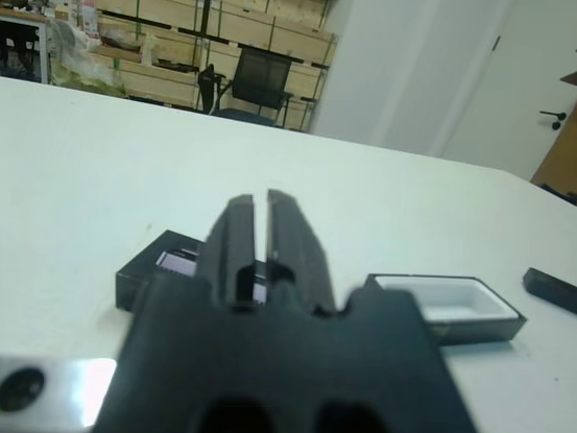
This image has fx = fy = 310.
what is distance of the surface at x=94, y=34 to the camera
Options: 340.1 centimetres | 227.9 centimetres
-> 227.9 centimetres
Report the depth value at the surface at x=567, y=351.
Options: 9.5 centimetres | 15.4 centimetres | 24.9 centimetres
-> 24.9 centimetres
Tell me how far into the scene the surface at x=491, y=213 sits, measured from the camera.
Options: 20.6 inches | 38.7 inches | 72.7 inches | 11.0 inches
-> 20.6 inches
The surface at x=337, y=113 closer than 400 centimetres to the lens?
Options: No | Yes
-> Yes
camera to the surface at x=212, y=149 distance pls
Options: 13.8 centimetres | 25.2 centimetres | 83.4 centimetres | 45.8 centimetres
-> 45.8 centimetres
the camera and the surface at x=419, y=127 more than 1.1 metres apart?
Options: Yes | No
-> Yes
